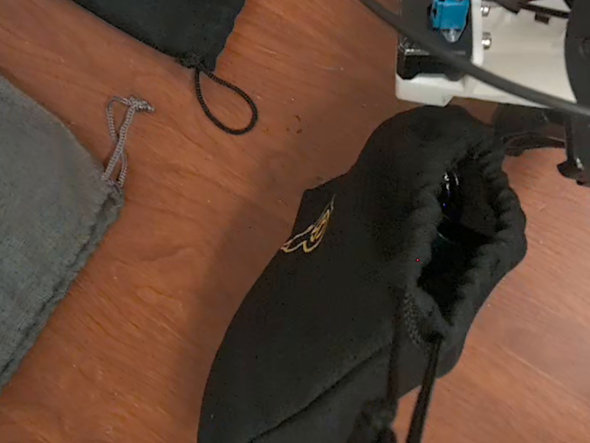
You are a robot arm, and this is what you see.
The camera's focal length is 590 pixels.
please estimate depth for the spot at pixel (x=229, y=111)
(Unit: cm) about 41.9 centimeters
Tell me the distance from the camera to the spot at pixel (x=33, y=5). (Unit: cm) about 45.6 centimeters
Between the spot at pixel (x=21, y=349) and the spot at pixel (x=294, y=249), which is at greater depth? the spot at pixel (x=21, y=349)
I'm wondering how far the spot at pixel (x=19, y=358) is from the spot at pixel (x=21, y=349). (Unit: cm) about 0.7 centimeters
Give me the range from the camera to the spot at pixel (x=83, y=57). (Unit: cm) about 44.6 centimeters
Please give distance of the spot at pixel (x=294, y=249) from the spot at pixel (x=229, y=111). (Unit: cm) about 11.5 centimeters
Give the depth of the spot at pixel (x=19, y=358) relative to the camera. (Unit: cm) about 45.3 centimeters
